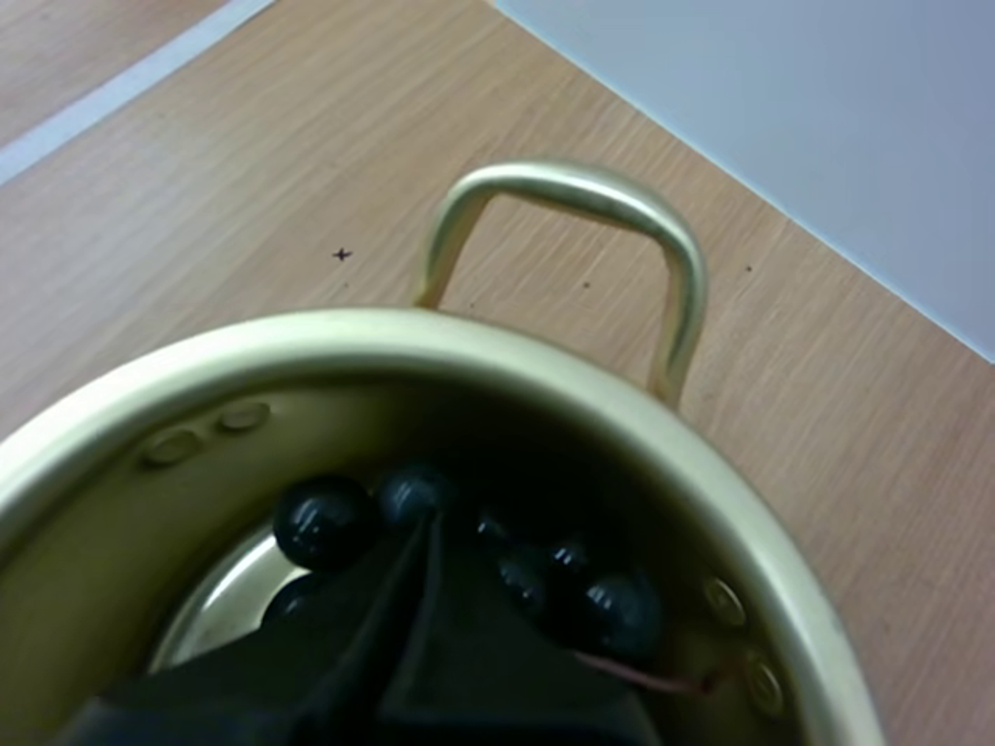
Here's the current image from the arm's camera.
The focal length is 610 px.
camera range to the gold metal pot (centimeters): 11.8
